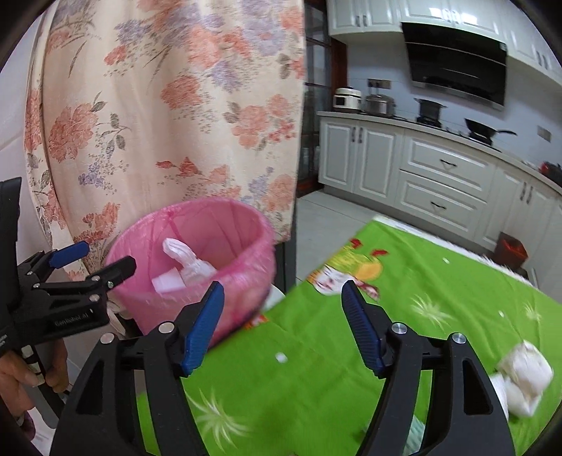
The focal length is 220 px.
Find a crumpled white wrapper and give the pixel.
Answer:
[524, 380]

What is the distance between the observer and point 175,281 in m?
0.319

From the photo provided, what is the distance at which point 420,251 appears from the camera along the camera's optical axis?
1.070 feet

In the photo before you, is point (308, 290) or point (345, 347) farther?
point (308, 290)

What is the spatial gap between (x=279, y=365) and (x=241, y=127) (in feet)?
1.548

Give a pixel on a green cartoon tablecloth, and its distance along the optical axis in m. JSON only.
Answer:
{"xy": [439, 280], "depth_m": 0.264}

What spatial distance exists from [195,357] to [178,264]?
36.0cm

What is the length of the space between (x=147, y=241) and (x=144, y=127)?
219 mm

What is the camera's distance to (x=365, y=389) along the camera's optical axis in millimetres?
156

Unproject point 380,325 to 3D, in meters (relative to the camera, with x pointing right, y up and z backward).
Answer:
(0.041, -0.040, -0.076)

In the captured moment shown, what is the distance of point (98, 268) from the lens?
300 millimetres

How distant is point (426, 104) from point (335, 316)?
5.815 ft

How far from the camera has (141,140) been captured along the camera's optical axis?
12.95 inches

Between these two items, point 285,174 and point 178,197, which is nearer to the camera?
point 178,197

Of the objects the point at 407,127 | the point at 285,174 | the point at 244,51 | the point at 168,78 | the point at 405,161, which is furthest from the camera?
the point at 405,161

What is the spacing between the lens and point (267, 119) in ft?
1.659

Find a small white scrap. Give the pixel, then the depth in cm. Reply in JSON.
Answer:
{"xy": [281, 357], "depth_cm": 19.9}

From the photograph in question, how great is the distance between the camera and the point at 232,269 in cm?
20.6

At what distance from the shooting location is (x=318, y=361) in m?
0.192

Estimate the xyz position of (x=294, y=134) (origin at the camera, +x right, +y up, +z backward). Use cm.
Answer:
(3.7, 26.7, -58.3)
